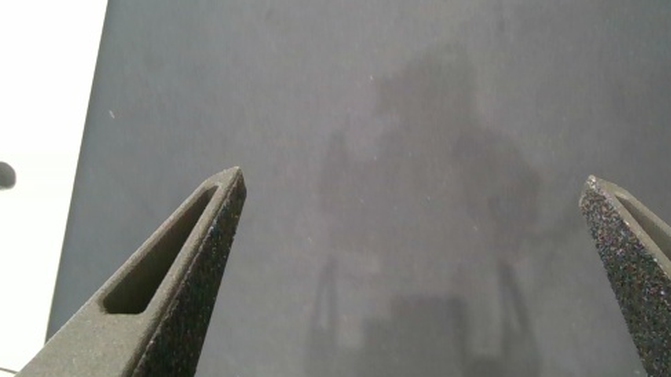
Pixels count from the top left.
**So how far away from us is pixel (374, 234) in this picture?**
The depth is 10.7 inches.

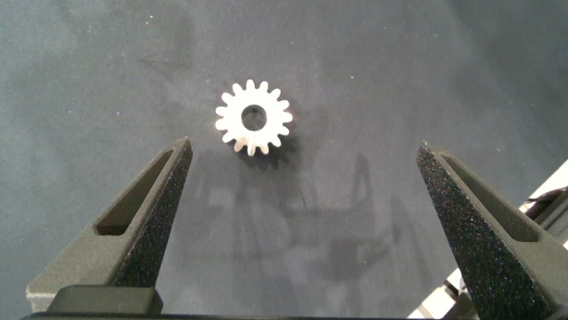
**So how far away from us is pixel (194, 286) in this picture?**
The depth is 7.5 inches.

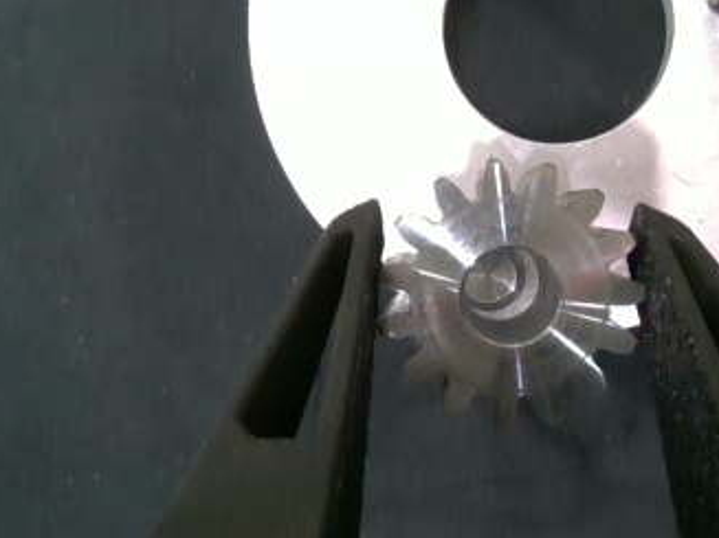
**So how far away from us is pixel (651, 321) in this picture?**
The depth is 4.3 inches.

